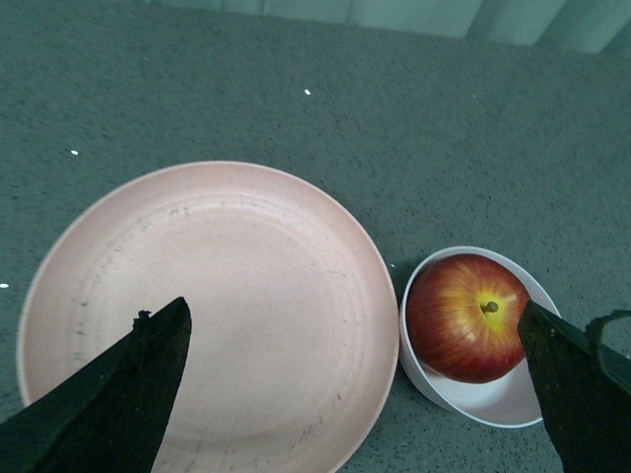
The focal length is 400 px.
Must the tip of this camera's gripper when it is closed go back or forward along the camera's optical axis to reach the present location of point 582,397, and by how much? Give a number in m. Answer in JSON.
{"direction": "back", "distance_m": 0.022}

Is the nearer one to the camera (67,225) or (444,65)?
(67,225)

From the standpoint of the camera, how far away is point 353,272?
292 millimetres

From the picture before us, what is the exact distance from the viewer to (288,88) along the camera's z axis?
1.306 ft

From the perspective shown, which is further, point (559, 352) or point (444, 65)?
point (444, 65)

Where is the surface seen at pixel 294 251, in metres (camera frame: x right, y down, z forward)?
(-0.016, 0.007, 0.298)

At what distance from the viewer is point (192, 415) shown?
231 millimetres

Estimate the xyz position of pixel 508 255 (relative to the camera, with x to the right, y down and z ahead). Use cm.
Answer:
(17.3, 1.2, 35.1)

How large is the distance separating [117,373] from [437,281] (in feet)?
0.675

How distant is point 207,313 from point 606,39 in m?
0.673

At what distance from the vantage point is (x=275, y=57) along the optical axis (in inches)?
16.47

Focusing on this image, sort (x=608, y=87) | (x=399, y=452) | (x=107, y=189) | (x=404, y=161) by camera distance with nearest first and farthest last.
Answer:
(x=399, y=452), (x=107, y=189), (x=404, y=161), (x=608, y=87)

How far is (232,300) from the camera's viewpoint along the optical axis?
270 millimetres

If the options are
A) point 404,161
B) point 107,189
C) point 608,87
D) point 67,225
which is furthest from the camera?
point 608,87

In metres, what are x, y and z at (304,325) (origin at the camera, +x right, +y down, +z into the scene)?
(-0.007, 0.057, 0.272)

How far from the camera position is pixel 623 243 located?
392 millimetres

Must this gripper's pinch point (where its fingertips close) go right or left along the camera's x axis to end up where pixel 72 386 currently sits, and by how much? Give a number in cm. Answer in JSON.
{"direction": "left", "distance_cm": 5.3}

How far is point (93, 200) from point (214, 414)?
7.10 inches

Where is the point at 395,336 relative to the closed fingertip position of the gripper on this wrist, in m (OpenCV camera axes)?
(0.042, 0.042, 0.153)

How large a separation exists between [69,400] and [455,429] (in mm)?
263

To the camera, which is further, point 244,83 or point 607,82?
point 607,82

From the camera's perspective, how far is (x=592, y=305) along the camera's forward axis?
0.344 meters

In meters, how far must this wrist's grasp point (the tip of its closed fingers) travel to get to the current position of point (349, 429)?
0.164

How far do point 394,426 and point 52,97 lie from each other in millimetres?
377

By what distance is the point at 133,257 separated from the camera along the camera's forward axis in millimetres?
266

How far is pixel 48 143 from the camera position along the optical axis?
309 millimetres

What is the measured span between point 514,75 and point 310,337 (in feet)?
1.482
